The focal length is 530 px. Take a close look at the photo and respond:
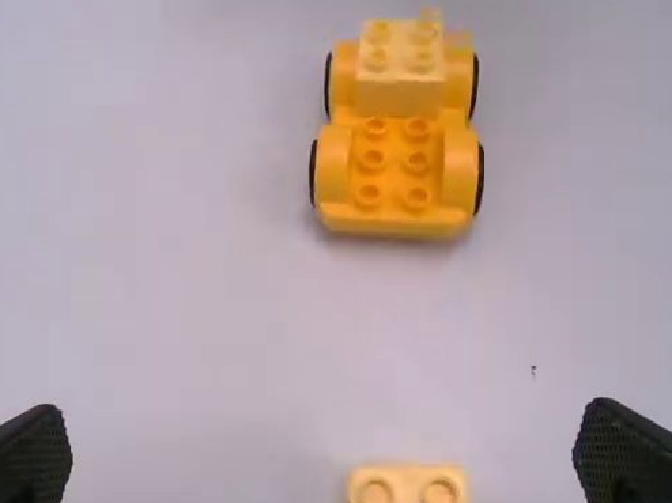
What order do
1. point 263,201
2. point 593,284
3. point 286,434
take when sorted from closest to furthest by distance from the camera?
point 286,434
point 593,284
point 263,201

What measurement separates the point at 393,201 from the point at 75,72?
0.602 feet

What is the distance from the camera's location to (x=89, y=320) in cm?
19.0

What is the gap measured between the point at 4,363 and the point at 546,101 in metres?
0.238

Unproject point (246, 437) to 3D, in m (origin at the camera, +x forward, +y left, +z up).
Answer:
(0.166, 0.028, -0.058)

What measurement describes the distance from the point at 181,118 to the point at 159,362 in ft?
0.377

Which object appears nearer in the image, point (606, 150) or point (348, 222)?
point (348, 222)

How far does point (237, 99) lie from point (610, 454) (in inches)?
8.17

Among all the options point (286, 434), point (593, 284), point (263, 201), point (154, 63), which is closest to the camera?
point (286, 434)

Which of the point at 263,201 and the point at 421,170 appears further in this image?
the point at 263,201

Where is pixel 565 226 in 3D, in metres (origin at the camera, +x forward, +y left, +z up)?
(0.199, -0.085, 0.009)

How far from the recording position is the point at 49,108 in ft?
0.813

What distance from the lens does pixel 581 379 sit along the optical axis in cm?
17.0

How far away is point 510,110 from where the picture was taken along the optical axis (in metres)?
0.229

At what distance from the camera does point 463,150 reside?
17.8cm

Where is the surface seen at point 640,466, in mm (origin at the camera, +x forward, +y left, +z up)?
(79, -44, -31)

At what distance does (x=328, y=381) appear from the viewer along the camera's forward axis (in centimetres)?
17.4

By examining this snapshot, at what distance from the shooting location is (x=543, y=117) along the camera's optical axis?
0.226m

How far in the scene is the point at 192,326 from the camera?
186 mm

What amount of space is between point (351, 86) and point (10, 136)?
0.162 m

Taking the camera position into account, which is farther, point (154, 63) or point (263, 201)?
point (154, 63)

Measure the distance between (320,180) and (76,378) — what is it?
107 millimetres

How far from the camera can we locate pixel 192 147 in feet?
0.752
